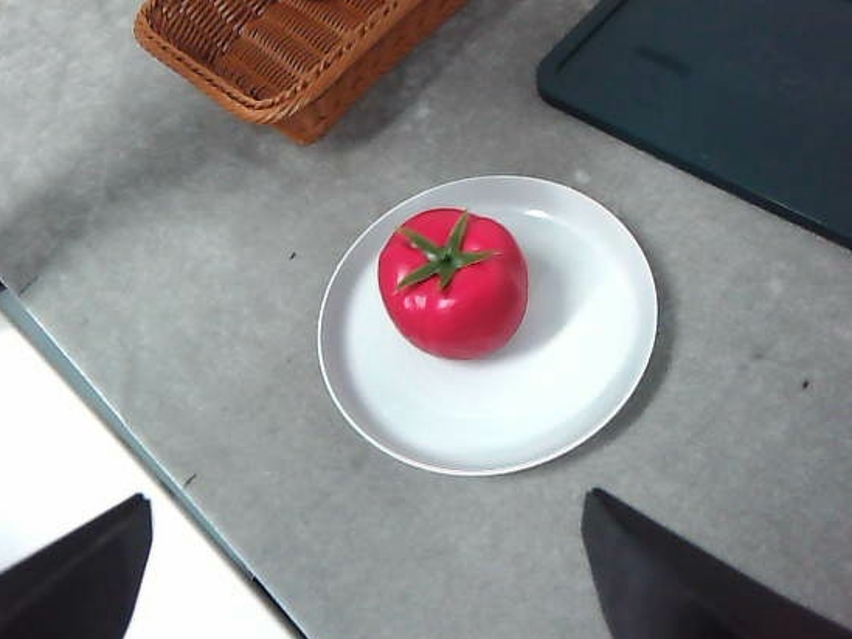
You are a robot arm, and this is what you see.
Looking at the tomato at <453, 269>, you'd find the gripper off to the left in this shot.
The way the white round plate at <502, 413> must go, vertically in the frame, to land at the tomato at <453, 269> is up.
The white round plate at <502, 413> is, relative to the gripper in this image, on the right.
